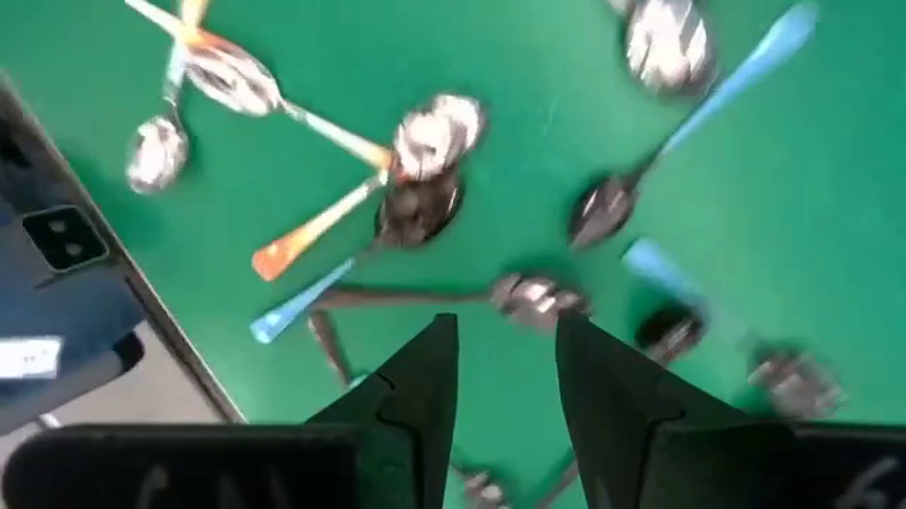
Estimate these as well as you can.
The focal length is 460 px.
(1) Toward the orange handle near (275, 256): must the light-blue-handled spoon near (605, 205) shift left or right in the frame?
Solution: left
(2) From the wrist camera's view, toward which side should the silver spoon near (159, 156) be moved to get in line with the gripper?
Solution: right
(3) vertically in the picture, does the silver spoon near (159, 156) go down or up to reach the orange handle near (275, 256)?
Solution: down
